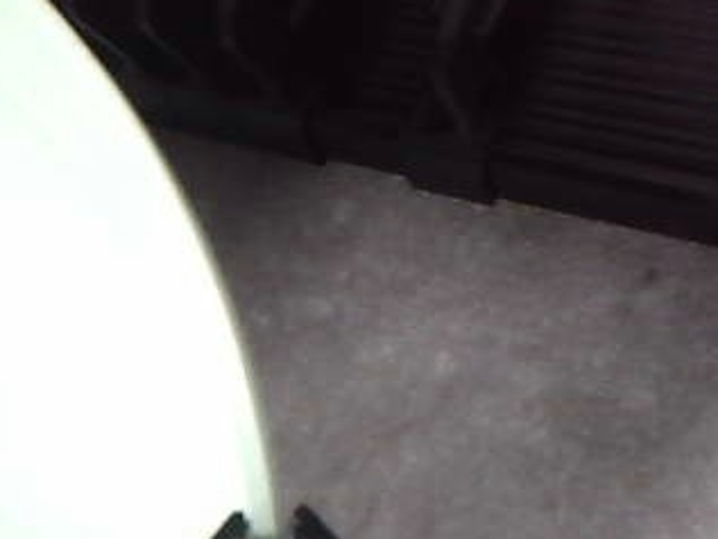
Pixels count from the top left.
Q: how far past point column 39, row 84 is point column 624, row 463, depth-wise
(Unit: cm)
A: 12.2 cm
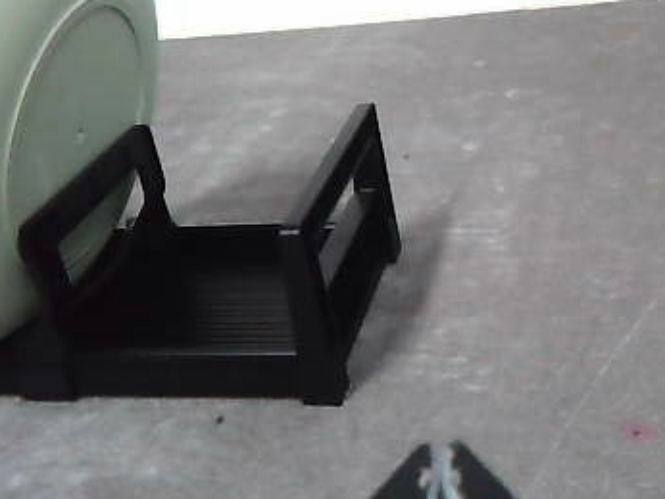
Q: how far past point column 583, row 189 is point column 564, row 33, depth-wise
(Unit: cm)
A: 21.8 cm
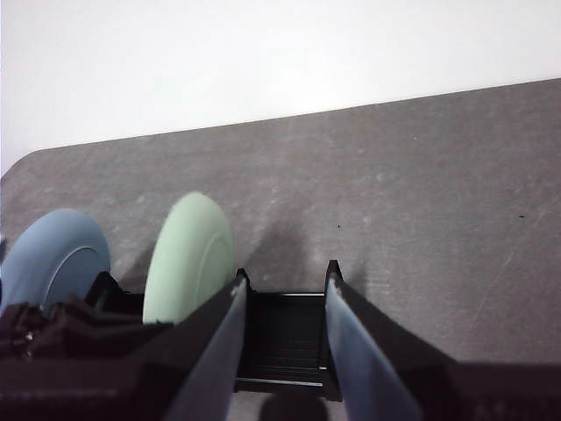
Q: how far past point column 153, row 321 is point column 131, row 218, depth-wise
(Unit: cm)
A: 37.6 cm
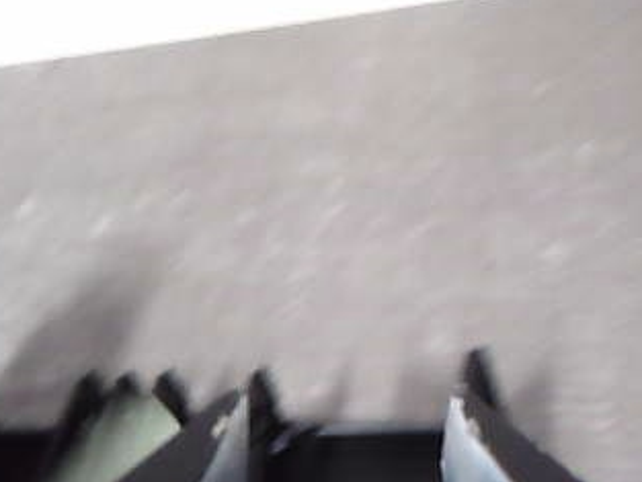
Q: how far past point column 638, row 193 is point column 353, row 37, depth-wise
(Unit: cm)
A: 19.1 cm
